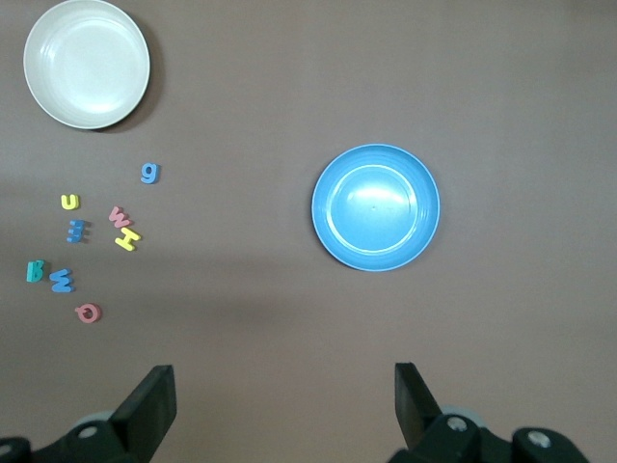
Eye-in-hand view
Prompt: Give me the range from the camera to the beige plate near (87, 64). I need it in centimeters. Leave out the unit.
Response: 59.3

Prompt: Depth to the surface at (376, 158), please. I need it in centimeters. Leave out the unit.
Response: 59.0

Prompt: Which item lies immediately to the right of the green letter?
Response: A blue letter resembling a W or an M lies immediately to the right of it.

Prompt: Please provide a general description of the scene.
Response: A plain greyish-brown surface holds a white plate at the upper left and a blue plate right of centre. Several small, colourful letters are scattered on the left side. Two dark gripper fingers are visible along the bottom edge.

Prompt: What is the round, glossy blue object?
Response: A blue plate

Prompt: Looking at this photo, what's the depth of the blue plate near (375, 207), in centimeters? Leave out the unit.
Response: 59.7

